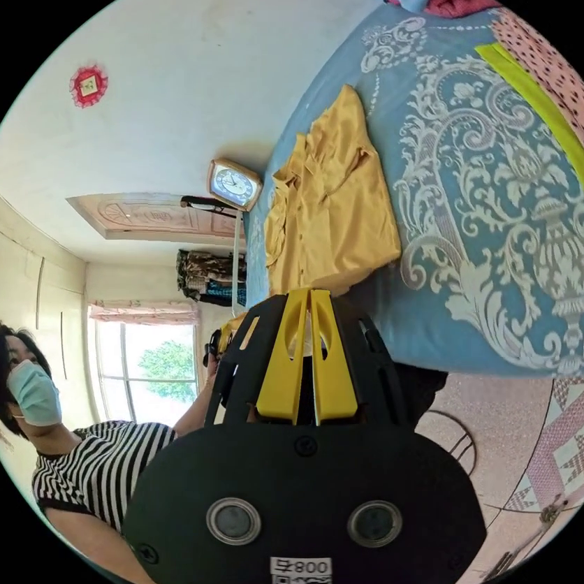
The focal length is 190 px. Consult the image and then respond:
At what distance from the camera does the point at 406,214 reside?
0.921 feet

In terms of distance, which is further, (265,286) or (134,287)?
(134,287)

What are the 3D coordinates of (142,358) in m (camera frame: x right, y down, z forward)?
(-3.172, 1.350, 3.313)

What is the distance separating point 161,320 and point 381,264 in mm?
4134

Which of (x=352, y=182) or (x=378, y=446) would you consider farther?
(x=352, y=182)

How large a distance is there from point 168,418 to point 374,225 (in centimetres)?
516.0

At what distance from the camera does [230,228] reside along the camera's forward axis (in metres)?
2.569

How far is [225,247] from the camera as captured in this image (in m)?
2.958

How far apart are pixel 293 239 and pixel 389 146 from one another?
1.599 ft

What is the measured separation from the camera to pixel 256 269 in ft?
4.377

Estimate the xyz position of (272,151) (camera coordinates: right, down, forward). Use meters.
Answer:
(-0.156, -0.977, 1.159)

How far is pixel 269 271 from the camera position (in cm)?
99.4

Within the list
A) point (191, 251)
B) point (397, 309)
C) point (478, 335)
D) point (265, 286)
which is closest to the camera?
point (478, 335)

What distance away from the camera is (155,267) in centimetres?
333.4

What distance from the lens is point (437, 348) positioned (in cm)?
22.1

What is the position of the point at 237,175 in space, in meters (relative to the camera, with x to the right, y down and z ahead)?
(-0.415, -0.850, 1.269)

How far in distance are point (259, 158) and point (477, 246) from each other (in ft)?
4.865

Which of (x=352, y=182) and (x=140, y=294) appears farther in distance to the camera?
(x=140, y=294)

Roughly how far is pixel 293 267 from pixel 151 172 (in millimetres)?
1546

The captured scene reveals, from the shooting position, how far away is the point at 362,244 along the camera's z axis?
38.6cm

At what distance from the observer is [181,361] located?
360.4 cm

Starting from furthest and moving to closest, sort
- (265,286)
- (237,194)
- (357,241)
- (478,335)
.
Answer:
1. (237,194)
2. (265,286)
3. (357,241)
4. (478,335)

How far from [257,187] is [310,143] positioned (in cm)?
83.5
